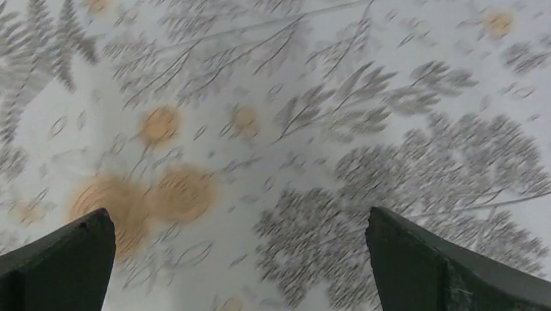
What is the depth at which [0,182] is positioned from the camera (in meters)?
0.221

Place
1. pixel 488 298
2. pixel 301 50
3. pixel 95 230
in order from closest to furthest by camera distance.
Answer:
pixel 488 298 < pixel 95 230 < pixel 301 50

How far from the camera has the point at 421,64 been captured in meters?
0.241

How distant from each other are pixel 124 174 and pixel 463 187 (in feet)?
0.574

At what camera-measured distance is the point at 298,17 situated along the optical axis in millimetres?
242

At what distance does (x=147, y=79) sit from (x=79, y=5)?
0.058 meters

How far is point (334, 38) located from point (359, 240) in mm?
108

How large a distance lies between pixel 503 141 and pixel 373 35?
88mm

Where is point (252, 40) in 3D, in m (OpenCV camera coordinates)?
(-0.013, -0.062, 0.239)

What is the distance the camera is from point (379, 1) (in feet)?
0.805

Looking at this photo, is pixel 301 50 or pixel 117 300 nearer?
pixel 117 300

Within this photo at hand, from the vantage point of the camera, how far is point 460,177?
9.16 inches

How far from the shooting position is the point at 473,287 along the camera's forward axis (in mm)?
85

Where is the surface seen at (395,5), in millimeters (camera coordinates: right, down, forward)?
(65, -81, 245)

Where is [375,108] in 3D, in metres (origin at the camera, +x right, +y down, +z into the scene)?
(0.052, -0.025, 0.236)

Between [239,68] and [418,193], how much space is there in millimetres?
113

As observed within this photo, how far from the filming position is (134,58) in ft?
0.769

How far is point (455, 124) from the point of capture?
9.32 inches

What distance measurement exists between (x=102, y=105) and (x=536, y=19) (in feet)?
0.780

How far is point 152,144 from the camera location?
0.747 ft

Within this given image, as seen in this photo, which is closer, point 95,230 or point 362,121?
point 95,230

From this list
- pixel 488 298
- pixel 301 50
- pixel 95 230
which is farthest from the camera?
pixel 301 50
